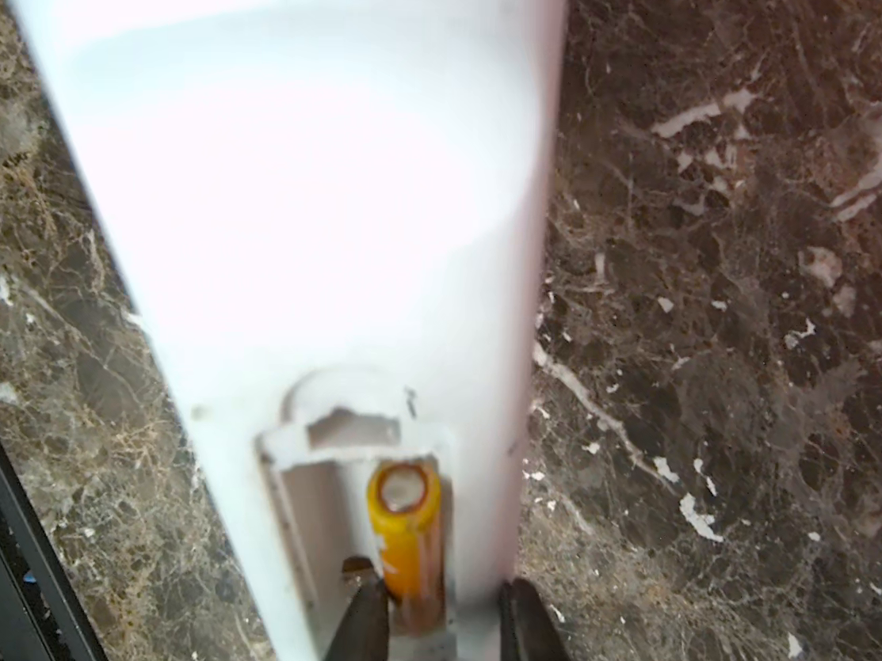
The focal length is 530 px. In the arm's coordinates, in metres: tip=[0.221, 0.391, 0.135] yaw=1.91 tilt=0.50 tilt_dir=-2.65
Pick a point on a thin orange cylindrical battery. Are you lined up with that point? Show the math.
Thin orange cylindrical battery: at (402, 484)
Spot straight below the gripper: (435, 611)
Error right in the picture: about -0.002 m
Error up in the picture: about 0.026 m
Picture right, in the arm's axes = (cos(yaw), sin(yaw)) = (cos(1.91), sin(1.91)) = (-0.333, 0.943)
Picture up, in the arm's axes = (-sin(yaw), cos(yaw)) = (-0.943, -0.333)
Move = error right * picture right + error up * picture up = -0.002 * (-0.333, 0.943) + 0.026 * (-0.943, -0.333) = (-0.024, -0.011) m
New position = tip + move = (0.221, 0.391) + (-0.024, -0.011) = (0.197, 0.380) m
Length of the move = sqrt((-0.024)^2 + (-0.011)^2) = 0.026 m
Lined up (within 0.02 m)? 0.026 >= 0.02, so no
